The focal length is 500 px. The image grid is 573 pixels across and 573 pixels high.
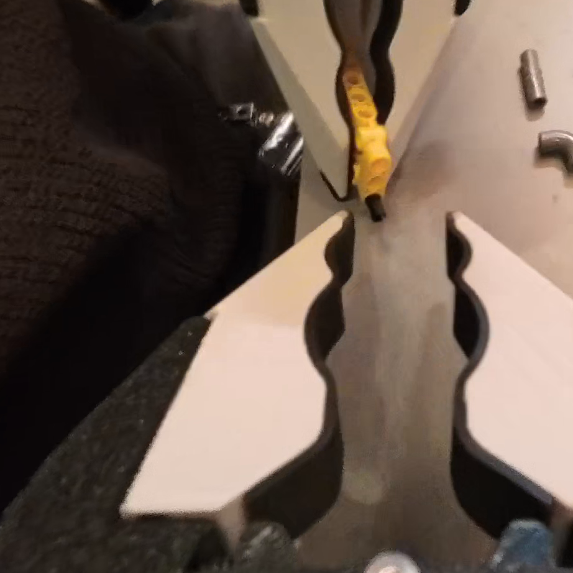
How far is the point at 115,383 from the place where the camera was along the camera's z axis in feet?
0.80

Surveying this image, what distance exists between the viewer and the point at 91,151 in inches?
7.94

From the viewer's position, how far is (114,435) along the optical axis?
0.265 feet

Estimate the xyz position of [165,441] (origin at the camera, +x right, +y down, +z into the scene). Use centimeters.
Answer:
(-1.6, 2.2, 7.9)

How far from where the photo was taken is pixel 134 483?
74 mm

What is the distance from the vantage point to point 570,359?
0.08 m

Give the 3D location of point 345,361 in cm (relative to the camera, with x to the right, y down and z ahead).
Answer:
(2.2, 2.5, 16.7)

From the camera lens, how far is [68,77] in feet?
0.68

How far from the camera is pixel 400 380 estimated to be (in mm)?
158

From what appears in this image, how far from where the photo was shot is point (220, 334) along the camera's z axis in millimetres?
96
